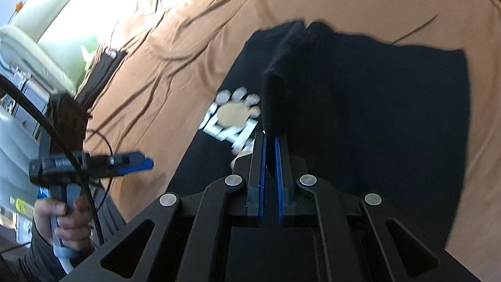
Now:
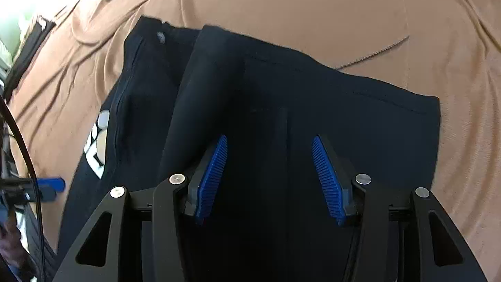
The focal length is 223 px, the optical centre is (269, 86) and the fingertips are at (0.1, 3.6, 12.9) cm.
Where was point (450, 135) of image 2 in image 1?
[478, 75]
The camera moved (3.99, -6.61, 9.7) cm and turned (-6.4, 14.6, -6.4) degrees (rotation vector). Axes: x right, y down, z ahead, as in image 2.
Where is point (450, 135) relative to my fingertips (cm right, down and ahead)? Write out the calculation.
In image 1: (478, 75)
Lens distortion: too large to triangulate
Estimated depth ≈ 17.1 cm
Right of the camera ≈ 19.1 cm
Down from the camera ≈ 5.1 cm
From the fingertips = (right, down, depth) - fingertips = (19.1, 5.1, 17.1) - (0.1, 3.6, 12.9) = (19.0, 1.5, 4.2) cm
Between the fingers? no
